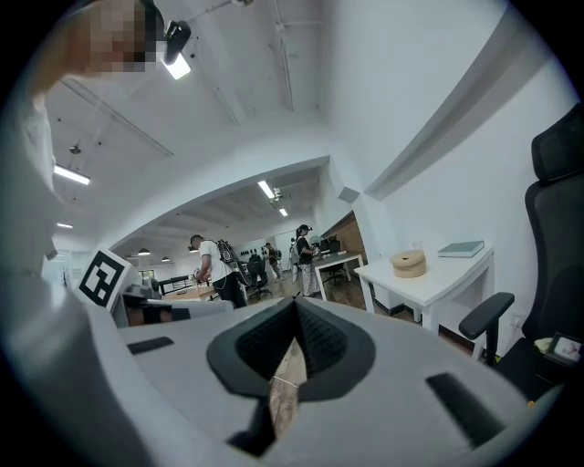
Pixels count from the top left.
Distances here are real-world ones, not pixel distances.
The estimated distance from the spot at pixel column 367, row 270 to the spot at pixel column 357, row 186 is 38.8 in.
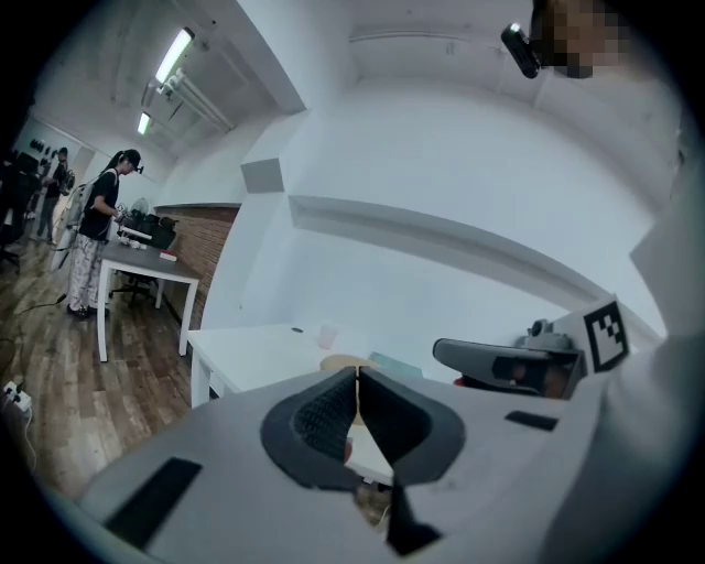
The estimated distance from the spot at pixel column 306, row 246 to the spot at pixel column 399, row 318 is 27.1 in.
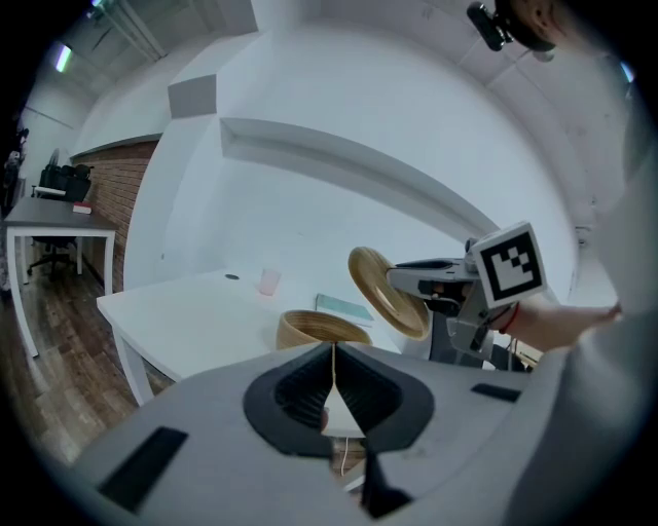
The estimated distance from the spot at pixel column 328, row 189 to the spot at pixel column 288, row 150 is 11.9 in.
